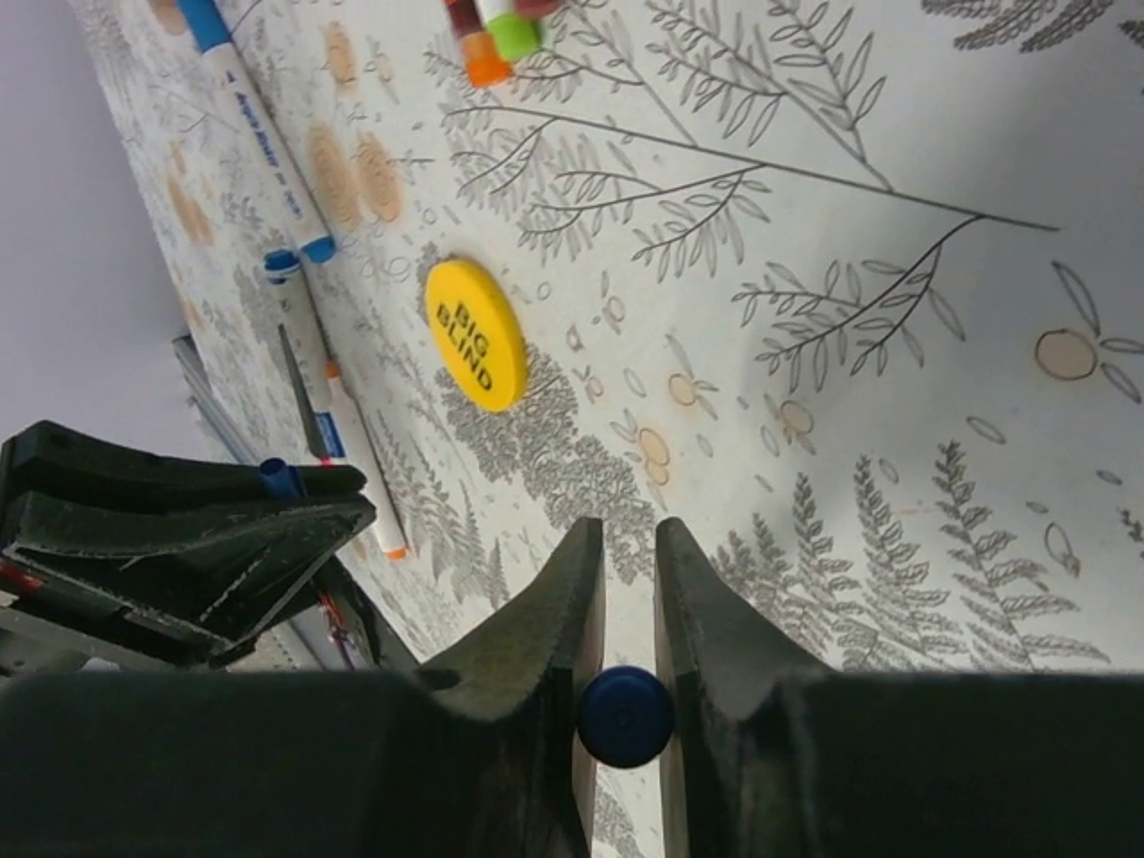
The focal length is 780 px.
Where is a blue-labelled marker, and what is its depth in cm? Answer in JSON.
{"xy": [624, 724], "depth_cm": 9.7}
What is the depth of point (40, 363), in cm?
69.7
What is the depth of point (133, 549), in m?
0.272
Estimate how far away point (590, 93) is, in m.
0.166
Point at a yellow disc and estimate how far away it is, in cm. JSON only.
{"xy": [478, 335], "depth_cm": 23.9}
